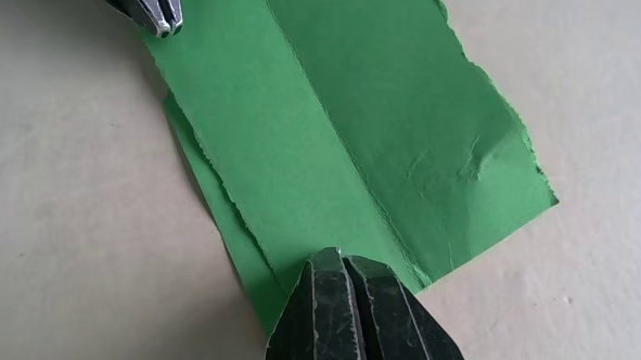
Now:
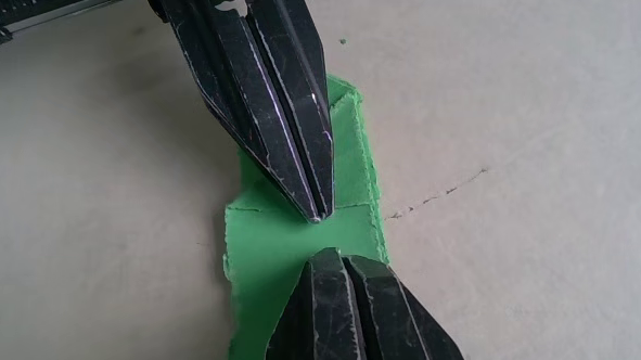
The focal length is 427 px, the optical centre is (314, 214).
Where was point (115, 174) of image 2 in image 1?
[20, 53]
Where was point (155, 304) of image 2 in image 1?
[68, 177]
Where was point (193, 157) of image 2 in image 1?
[109, 43]
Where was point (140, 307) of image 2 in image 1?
[52, 180]
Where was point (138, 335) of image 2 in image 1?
[49, 206]
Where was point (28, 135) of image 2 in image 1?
out of view
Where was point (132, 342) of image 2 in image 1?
[43, 212]
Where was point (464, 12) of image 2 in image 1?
out of view
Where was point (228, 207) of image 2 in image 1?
moved
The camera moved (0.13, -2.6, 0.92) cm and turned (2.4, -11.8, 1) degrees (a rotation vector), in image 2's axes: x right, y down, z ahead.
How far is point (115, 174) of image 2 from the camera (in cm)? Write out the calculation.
Same point in image 1: (20, 53)
Lens distortion: small
Corrected for the turn = (20, 53) rotated by (-2.4, 11.8, -1) degrees = (136, 93)
Disparity in y = 93 − 174 = -81 px
Pixels from centre = 93 − 214 = -121 px
Depth = (focal length × move down − pixels from centre × move ahead) ÷ disparity = (427 × (-2.6) − (-121) × 0.92) ÷ (-81) = (-1110.2 − (-111.32)) ÷ (-81) = -998.88 ÷ (-81) = 12.3 cm
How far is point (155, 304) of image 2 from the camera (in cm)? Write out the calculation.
Same point in image 1: (68, 177)
Lens distortion: small
Corrected for the turn = (68, 177) rotated by (-2.4, 11.8, -1) degrees = (174, 201)
Disparity in y = 201 − 304 = -103 px
Pixels from centre = 201 − 214 = -13 px
Depth = (focal length × move down − pixels from centre × move ahead) ÷ disparity = (427 × (-2.6) − (-13) × 0.92) ÷ (-103) = (-1110.2 − (-11.96)) ÷ (-103) = -1098.24 ÷ (-103) = 10.7 cm
